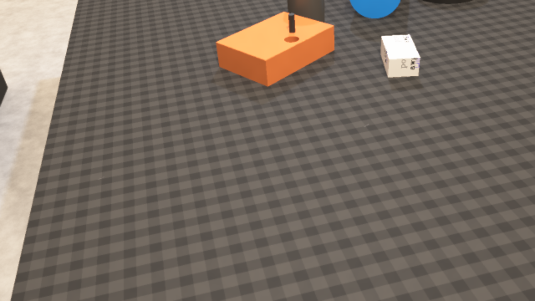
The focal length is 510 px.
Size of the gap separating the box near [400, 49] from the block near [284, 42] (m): 0.057
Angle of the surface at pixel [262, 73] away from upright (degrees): 0
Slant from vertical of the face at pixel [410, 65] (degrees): 0
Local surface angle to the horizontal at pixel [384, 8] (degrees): 90
